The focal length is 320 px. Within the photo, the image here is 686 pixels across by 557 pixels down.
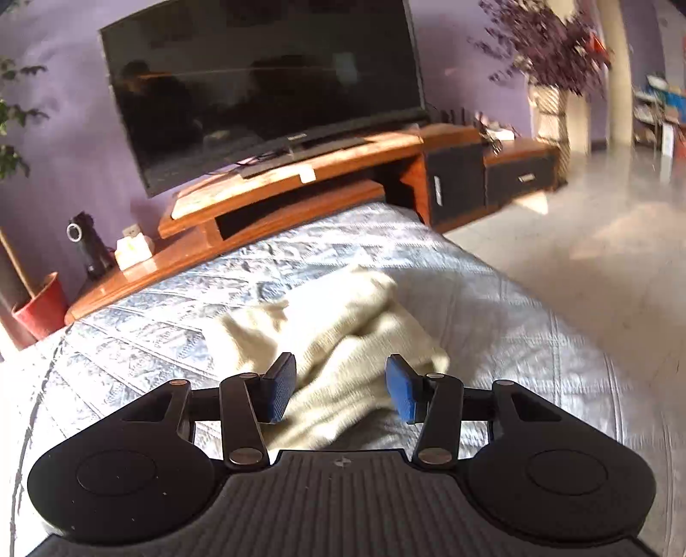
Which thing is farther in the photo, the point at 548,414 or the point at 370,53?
the point at 370,53

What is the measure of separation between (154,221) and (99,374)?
3.351 feet

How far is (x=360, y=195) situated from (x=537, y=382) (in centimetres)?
85.2

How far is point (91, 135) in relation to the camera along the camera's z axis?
83.4cm

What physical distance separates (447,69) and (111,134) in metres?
1.551

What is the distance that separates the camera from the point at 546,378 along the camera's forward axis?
0.211 m

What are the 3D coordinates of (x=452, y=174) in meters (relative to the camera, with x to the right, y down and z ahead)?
(0.413, -0.422, 1.095)

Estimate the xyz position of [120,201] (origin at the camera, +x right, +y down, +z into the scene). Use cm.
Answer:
(-86.9, -34.1, 101.0)

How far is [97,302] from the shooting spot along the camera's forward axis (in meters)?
0.752

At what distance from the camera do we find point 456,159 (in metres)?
1.073

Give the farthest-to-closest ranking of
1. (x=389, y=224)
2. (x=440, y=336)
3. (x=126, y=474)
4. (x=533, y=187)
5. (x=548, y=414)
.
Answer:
1. (x=533, y=187)
2. (x=389, y=224)
3. (x=440, y=336)
4. (x=548, y=414)
5. (x=126, y=474)

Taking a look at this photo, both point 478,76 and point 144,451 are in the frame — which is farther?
point 478,76

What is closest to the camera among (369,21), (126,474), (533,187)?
(126,474)

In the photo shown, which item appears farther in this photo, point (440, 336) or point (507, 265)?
point (507, 265)

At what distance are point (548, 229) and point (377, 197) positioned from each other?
77.3cm

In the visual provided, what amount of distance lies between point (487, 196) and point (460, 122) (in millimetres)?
498

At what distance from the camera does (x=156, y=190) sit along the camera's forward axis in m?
0.829

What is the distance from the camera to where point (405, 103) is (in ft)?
3.454

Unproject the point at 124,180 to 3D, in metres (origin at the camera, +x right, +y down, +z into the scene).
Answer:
(-0.842, -0.416, 0.984)

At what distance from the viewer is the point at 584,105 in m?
1.777

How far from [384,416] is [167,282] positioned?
370 millimetres

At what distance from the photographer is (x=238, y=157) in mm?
901

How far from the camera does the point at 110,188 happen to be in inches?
38.04
